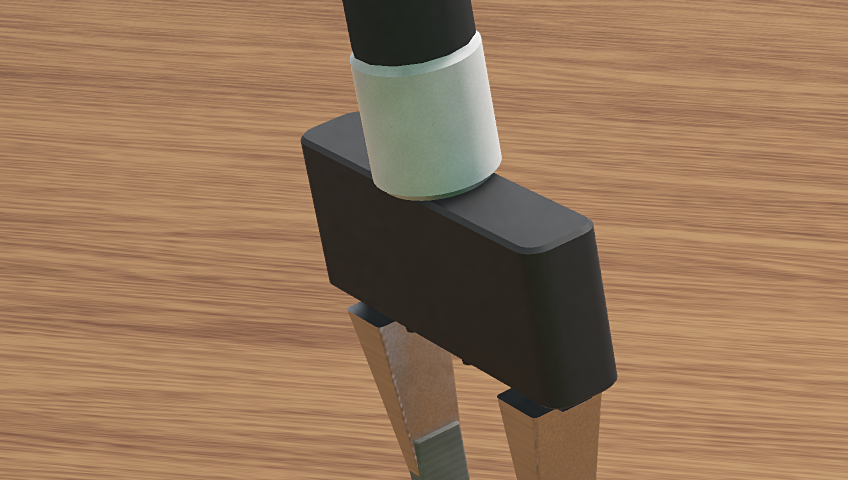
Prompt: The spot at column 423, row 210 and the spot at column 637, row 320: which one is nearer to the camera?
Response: spot at column 423, row 210

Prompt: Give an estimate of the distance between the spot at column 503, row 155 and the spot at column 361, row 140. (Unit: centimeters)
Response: 122.9

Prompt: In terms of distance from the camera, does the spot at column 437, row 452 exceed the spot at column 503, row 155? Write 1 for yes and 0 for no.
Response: 0

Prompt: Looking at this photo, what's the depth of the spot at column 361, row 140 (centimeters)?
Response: 96.1

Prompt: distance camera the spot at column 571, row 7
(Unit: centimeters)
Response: 247.8

